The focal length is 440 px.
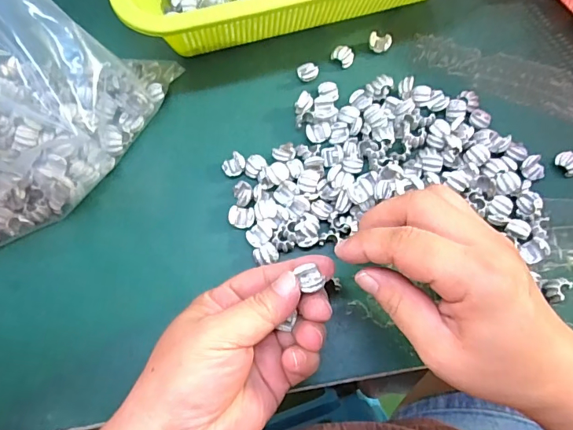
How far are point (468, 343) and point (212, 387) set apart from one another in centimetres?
11.7

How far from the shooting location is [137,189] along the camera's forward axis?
1.030ft

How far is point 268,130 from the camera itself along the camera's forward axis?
0.327 meters

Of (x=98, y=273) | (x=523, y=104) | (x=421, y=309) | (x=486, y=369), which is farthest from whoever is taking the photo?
(x=523, y=104)

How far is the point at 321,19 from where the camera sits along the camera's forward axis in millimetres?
346

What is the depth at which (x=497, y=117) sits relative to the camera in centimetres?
32.8

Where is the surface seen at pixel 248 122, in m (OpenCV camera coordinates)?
(-0.029, -0.070, 0.330)

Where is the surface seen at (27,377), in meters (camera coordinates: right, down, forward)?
(-0.162, 0.102, 0.273)

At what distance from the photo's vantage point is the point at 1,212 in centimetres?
30.1

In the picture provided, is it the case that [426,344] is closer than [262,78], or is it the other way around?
[426,344]

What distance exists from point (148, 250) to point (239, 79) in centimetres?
15.1

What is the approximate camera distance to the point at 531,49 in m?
0.347

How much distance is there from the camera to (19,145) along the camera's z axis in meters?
0.296

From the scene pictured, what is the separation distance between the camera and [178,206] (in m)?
0.311

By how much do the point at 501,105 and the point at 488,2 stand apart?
3.81 inches

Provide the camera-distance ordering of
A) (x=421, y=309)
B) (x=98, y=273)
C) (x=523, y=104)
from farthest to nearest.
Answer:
1. (x=523, y=104)
2. (x=98, y=273)
3. (x=421, y=309)

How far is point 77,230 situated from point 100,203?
2.4 cm

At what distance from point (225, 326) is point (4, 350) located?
0.167 m

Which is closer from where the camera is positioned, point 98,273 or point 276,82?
point 98,273

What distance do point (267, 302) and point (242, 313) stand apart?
0.047 ft

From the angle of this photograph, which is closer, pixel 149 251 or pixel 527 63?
pixel 149 251

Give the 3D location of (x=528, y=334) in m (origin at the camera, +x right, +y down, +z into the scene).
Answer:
(0.100, 0.050, 0.182)

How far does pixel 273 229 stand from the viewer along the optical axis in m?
0.290
